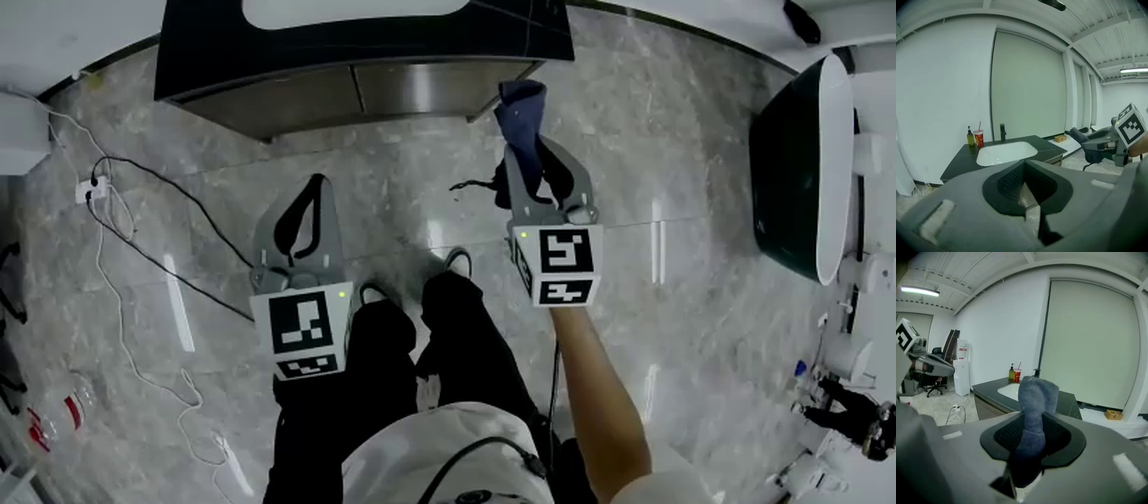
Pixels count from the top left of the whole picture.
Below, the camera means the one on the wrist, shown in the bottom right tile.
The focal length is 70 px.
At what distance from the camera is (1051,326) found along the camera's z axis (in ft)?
2.704

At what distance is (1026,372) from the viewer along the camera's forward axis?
3.033 ft

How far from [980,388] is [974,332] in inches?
63.29

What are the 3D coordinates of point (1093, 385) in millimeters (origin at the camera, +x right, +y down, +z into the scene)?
(914, 110, 673)

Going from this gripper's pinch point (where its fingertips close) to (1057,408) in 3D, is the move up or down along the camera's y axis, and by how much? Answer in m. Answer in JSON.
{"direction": "down", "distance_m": 0.140}

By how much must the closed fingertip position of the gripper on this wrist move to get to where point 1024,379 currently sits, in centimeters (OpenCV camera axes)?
(-0.7, -4.6, 0.8)

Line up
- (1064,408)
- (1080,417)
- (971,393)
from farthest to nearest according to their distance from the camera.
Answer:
(971,393) → (1064,408) → (1080,417)

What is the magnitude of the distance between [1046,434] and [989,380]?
1.382 meters

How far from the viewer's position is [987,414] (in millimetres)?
566

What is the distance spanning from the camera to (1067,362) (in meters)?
0.823

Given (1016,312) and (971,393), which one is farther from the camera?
(971,393)

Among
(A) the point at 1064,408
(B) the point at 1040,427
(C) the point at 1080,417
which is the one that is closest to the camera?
(B) the point at 1040,427

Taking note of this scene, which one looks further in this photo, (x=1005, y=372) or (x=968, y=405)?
(x=968, y=405)

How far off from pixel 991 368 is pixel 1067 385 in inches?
48.33

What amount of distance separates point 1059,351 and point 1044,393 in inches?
37.15

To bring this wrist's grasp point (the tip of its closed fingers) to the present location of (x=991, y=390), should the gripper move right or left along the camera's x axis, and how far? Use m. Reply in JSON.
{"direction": "left", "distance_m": 0.243}

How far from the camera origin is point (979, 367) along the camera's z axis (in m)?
1.444

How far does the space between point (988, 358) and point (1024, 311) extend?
3.025ft

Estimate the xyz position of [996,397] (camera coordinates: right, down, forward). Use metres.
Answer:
(-0.169, 0.128, 0.466)

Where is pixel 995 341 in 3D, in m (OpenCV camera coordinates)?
(-0.438, -0.575, 1.103)

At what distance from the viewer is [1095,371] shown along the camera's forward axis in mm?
639

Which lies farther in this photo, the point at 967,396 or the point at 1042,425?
the point at 967,396

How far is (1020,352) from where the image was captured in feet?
3.015

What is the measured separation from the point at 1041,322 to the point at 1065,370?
70.4cm

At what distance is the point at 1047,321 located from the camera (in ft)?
2.740

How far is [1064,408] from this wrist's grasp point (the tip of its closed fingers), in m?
0.410

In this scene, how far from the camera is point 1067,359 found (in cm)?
81.4
